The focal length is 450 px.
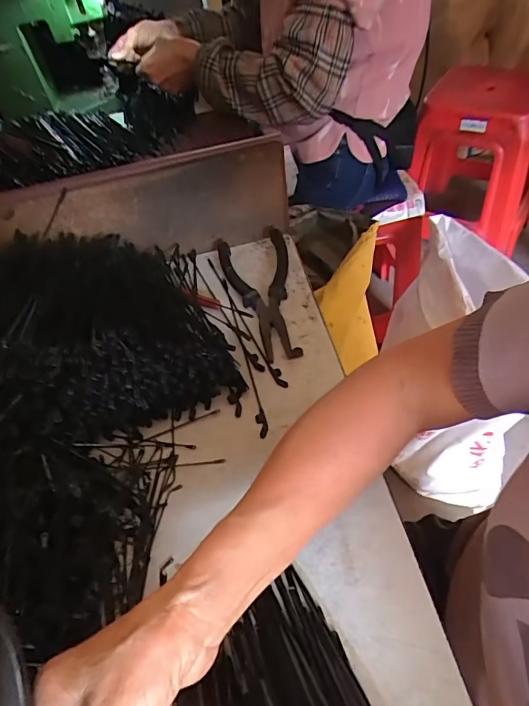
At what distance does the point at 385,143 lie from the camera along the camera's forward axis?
875 mm

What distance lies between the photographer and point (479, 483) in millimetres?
1025

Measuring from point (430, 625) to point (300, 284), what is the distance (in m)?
0.333

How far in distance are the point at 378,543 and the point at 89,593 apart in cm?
20.6

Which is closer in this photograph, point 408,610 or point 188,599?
point 188,599

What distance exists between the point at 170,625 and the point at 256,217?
0.435 metres

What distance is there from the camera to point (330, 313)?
2.104 feet

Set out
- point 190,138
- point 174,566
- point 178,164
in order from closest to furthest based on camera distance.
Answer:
point 174,566 < point 178,164 < point 190,138

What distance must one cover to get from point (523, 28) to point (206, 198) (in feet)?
5.285

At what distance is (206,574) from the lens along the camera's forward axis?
0.781 ft

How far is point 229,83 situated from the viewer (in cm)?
72.9

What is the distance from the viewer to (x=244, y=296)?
18.78 inches

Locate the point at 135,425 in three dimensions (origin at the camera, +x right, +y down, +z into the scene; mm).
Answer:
(-115, 64, 404)

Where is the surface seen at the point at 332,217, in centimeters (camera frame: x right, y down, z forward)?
(11.7, -23.1, 77.5)

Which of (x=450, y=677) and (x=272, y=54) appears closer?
(x=450, y=677)

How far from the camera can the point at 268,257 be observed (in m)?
0.531

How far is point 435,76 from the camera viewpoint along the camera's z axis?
127.0cm

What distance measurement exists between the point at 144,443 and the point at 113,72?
30.26 inches

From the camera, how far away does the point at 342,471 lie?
287mm

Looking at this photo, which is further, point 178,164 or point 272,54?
point 272,54

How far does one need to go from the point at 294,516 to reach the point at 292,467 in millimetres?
29

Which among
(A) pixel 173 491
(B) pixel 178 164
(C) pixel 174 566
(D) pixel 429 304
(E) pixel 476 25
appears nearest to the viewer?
(C) pixel 174 566

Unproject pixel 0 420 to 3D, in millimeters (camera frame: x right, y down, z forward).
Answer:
(-198, 50, 340)
